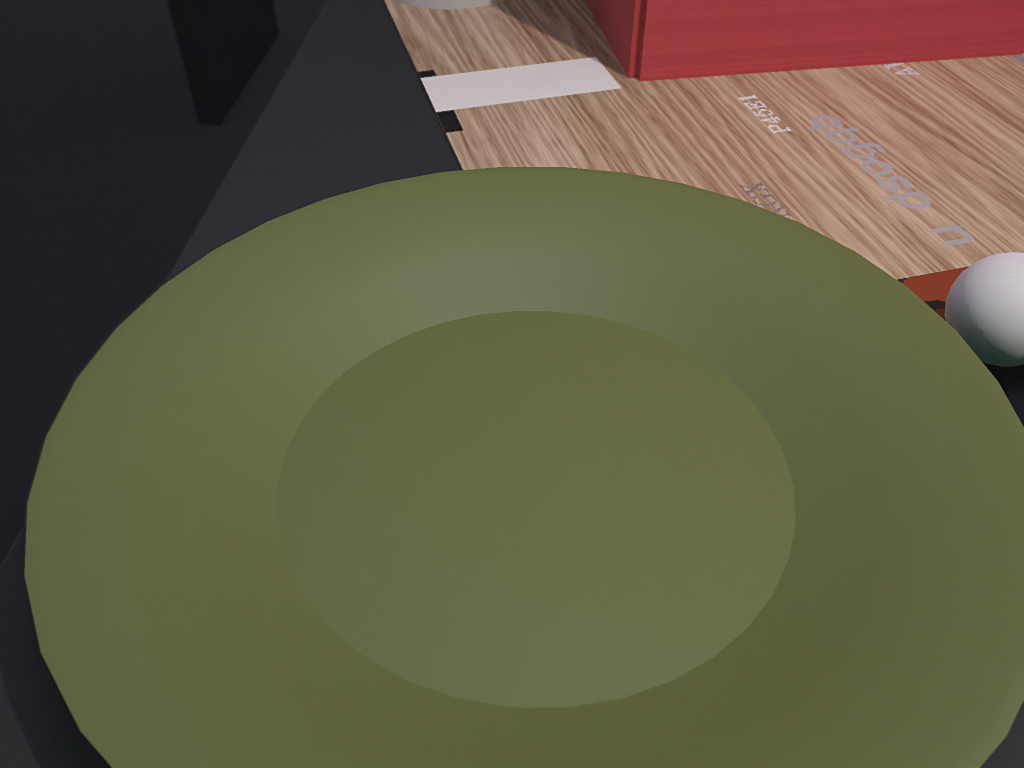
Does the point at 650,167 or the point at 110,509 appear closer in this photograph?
the point at 110,509

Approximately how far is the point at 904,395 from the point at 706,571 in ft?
0.196

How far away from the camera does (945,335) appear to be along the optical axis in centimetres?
19.8

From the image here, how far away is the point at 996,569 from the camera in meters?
0.157

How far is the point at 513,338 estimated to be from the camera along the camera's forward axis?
22.5cm

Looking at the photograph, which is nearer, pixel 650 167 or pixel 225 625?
pixel 225 625

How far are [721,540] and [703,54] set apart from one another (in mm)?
220

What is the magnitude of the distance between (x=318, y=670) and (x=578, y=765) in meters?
0.047

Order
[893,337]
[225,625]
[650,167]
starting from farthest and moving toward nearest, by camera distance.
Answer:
[650,167] → [893,337] → [225,625]

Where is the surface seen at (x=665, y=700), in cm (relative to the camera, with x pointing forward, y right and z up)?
(15.4, 2.6, -5.3)

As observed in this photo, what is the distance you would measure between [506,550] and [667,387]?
59mm

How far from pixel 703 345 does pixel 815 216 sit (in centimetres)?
7.9

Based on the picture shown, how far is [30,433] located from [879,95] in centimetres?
142.8

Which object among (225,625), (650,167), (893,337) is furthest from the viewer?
(650,167)

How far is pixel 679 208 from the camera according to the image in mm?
240

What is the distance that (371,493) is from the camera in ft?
0.620

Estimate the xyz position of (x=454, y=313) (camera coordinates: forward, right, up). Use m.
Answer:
(0.231, -0.015, 0.018)

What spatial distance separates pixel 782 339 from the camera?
0.706 feet

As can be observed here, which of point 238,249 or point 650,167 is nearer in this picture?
point 238,249

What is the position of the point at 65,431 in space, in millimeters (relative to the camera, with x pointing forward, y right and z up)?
(178, -87, -9)

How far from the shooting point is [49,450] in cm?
17.4

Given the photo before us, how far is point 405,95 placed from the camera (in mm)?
334

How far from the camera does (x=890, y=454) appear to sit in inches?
7.31
